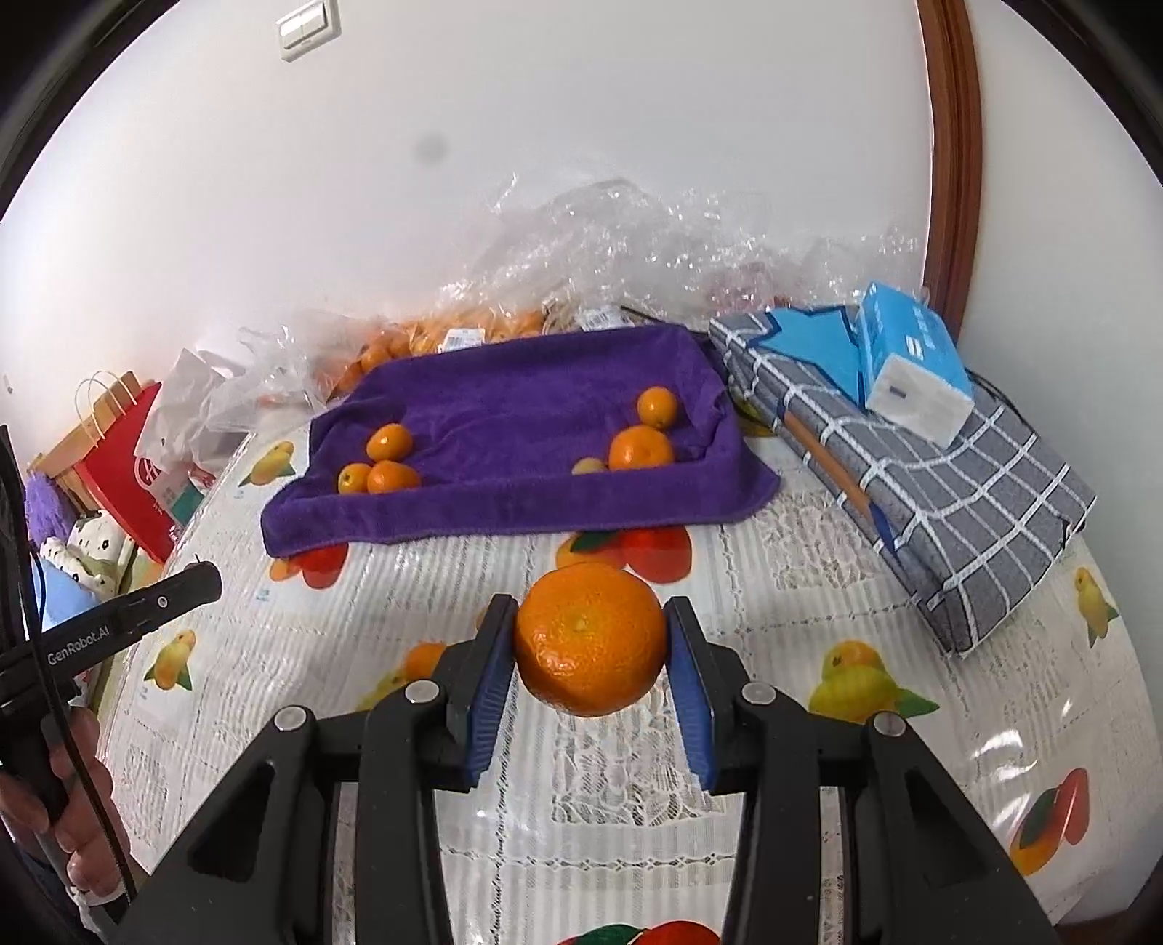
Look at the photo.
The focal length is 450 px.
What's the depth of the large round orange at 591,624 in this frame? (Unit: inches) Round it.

roughly 4 inches

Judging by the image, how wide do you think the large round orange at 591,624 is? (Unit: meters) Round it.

roughly 0.04 meters

